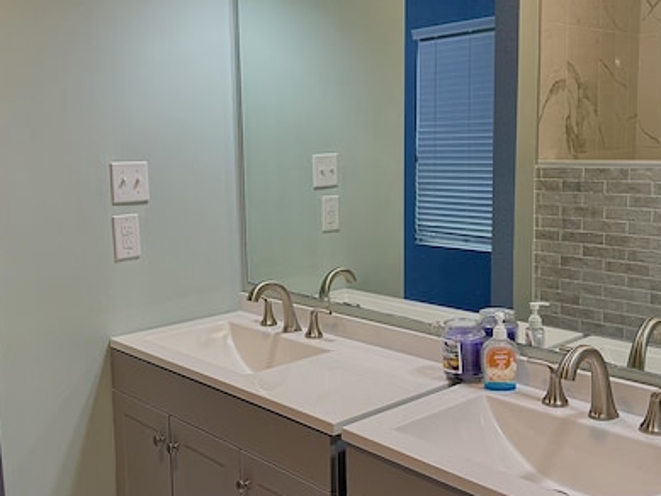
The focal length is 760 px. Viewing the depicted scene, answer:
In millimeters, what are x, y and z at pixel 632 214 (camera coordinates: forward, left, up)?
(1614, -632, 70)

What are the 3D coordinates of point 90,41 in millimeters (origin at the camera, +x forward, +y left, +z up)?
(2012, 645, 556)

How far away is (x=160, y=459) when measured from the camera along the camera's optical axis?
2005 millimetres

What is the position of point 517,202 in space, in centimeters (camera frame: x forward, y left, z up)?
(184, -45, 11)

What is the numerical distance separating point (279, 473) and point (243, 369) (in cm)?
60

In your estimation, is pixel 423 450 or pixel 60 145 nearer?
pixel 423 450

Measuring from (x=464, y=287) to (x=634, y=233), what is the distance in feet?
1.53

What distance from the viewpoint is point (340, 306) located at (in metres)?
2.17

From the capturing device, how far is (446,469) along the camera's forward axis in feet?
4.15

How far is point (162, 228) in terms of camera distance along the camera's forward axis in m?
2.22

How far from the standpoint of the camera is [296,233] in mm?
2401

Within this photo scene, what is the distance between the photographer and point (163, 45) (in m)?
2.17

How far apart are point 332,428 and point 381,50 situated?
1.17m

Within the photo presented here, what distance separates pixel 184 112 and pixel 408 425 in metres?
1.22

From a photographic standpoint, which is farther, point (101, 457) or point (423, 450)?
point (101, 457)

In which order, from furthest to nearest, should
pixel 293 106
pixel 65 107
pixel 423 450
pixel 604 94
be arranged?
1. pixel 293 106
2. pixel 65 107
3. pixel 604 94
4. pixel 423 450

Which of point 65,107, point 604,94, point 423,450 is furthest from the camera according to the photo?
point 65,107

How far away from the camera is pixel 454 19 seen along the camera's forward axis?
195 centimetres

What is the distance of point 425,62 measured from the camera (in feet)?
6.69

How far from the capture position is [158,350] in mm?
2003

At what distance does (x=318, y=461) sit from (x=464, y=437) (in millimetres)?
299

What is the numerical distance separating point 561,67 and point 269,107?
0.97 metres

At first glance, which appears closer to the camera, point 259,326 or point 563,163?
point 563,163
